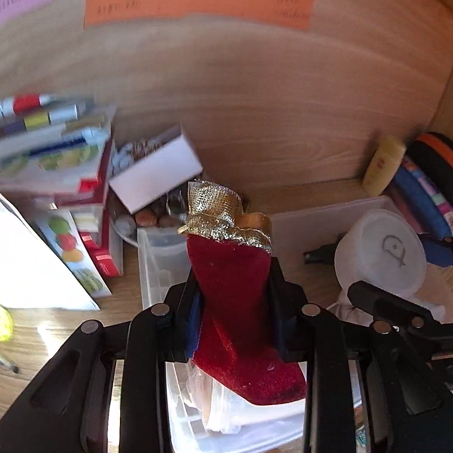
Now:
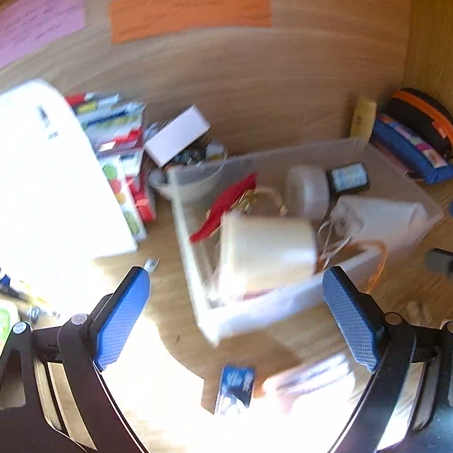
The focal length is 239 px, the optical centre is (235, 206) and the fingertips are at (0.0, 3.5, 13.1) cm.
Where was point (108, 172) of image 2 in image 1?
[56, 226]
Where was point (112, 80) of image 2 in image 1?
[79, 77]
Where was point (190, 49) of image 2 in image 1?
[193, 46]
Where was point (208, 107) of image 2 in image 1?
[207, 127]
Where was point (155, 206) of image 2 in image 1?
[122, 259]
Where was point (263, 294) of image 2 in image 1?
[247, 429]
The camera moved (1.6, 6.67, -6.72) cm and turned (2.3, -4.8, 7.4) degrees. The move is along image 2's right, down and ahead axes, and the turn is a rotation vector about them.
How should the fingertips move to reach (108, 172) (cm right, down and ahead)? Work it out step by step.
Match in image 1: (56, 226)
Lens distortion: too large to triangulate
Depth ≈ 20.5 cm
Right of the camera ≈ -12.3 cm
Down from the camera ≈ -3.3 cm
Offset = (right, down, depth) − fingertips = (-12.3, -3.3, 20.5) − (0.0, 3.5, 13.1) = (-12.3, -6.8, 7.4) cm
Between the fingers? no
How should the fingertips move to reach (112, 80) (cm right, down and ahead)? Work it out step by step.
Match in image 1: (79, 77)
Lens distortion: too large to triangulate
Depth ≈ 23.4 cm
Right of the camera ≈ -15.1 cm
Down from the camera ≈ -15.5 cm
Offset = (right, down, depth) − fingertips = (-15.1, -15.5, 23.4) − (0.0, 3.5, 13.1) = (-15.1, -19.0, 10.3) cm
Between the fingers? no
